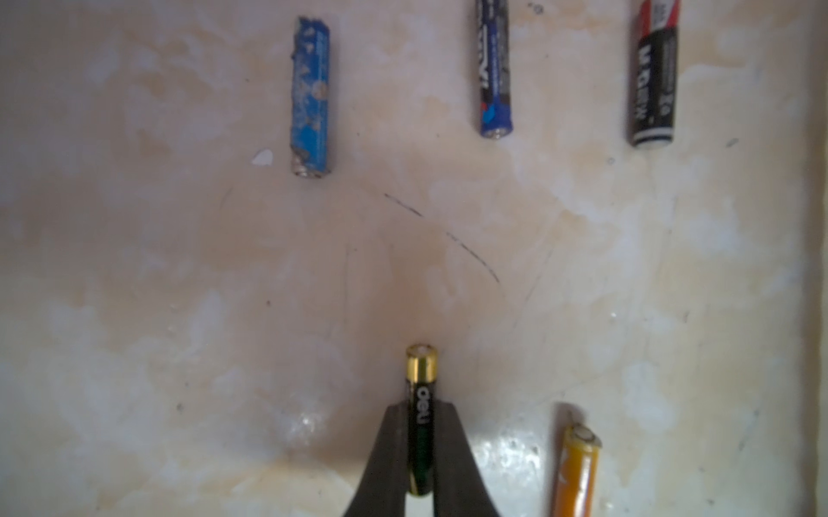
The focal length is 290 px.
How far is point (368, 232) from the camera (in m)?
0.098
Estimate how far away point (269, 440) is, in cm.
10.1
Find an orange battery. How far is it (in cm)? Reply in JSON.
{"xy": [582, 444], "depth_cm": 9.3}
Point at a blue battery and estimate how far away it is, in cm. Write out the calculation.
Position in the image: (312, 36)
Edges: (292, 97), (327, 97)
Size in the image = 327 - 292 = 35 px
True size ≈ 1.0 cm
Distance from the camera = focal length · true size / size in the image = 290 · 1.0 / 35 = 8.3 cm
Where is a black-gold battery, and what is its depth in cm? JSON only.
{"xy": [421, 354], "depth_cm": 9.4}
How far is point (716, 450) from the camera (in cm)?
10.3
